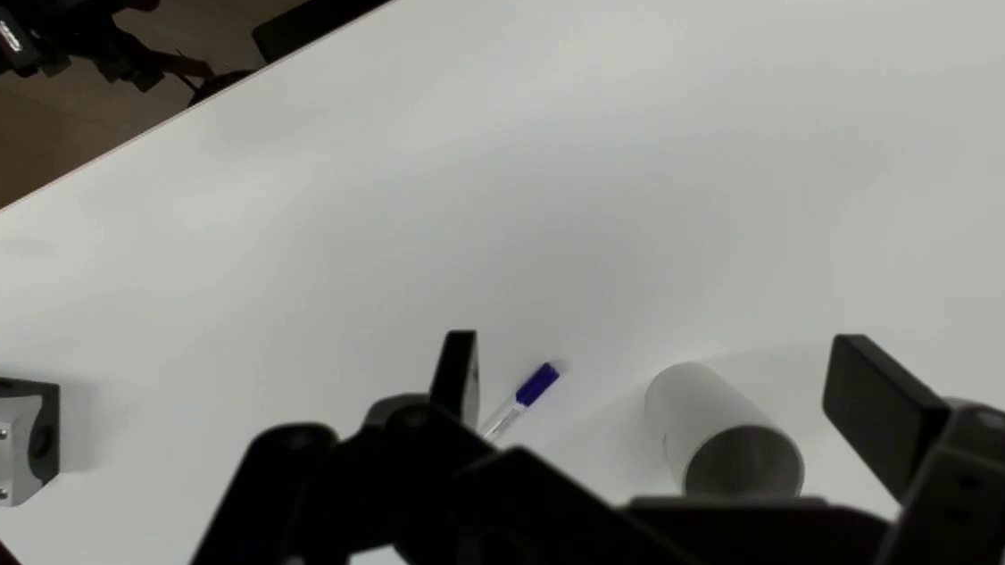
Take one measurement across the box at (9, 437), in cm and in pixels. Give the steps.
Actual size ≈ 9.5 cm
Opposite edges: (9, 378), (9, 506)
Size in pixels = 506 − 378 = 128 px
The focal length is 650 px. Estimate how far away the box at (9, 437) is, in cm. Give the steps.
Depth = focal length × actual size / size in pixels = 650 × 9.5 / 128 = 48.2 cm
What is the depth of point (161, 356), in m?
0.514
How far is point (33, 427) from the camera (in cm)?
48.7
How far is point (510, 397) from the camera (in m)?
0.548
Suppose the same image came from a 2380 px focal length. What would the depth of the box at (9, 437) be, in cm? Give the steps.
Depth = focal length × actual size / size in pixels = 2380 × 9.5 / 128 = 176.6 cm
